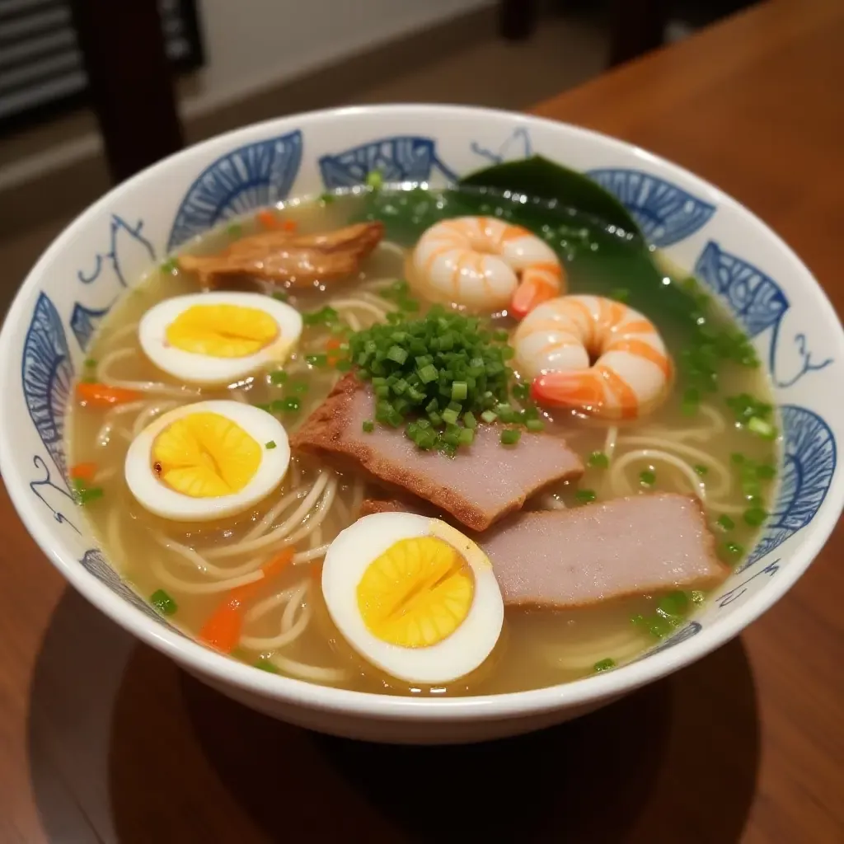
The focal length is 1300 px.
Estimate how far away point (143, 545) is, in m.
0.333
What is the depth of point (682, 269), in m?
0.414
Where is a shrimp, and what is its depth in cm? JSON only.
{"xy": [593, 357], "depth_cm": 38.6}
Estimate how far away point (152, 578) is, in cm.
32.8
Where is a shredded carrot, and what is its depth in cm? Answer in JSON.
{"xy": [234, 605], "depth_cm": 32.7}
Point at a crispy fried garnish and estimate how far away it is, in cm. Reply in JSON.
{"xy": [289, 255], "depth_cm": 40.9}
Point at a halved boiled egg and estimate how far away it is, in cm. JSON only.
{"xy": [414, 597], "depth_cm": 30.9}
